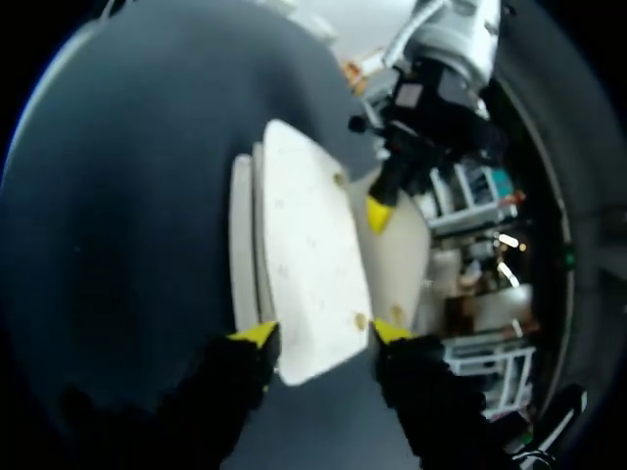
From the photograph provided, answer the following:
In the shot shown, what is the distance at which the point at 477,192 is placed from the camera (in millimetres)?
1983

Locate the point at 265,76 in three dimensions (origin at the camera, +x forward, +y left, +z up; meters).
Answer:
(0.243, 0.089, 0.263)

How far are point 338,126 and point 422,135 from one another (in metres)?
0.27

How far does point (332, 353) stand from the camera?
14.5 centimetres

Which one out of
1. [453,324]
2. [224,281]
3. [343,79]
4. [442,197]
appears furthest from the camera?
[453,324]

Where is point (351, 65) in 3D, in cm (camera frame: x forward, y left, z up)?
(219.9, -41.6, 260.3)

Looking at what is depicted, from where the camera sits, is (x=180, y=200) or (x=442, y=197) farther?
(x=442, y=197)

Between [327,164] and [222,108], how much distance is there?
0.14 metres

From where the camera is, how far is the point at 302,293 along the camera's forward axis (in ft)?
0.45

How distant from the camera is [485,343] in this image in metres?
2.24

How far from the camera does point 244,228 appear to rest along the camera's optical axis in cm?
15.1

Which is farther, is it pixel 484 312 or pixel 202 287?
pixel 484 312

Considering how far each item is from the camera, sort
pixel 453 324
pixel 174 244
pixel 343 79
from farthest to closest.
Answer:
pixel 453 324, pixel 343 79, pixel 174 244

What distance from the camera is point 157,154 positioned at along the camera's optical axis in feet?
0.39

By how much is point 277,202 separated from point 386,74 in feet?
11.70

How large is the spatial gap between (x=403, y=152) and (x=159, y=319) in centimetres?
24.1

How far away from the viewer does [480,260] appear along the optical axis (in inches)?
106.07

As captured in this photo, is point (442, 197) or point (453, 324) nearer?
point (442, 197)

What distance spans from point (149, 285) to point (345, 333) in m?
0.16

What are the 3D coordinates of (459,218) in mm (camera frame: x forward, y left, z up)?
(2176, -1700, 306)

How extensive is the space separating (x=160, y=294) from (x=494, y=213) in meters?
3.01

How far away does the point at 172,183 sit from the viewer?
130 mm

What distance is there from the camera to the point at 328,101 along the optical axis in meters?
0.38
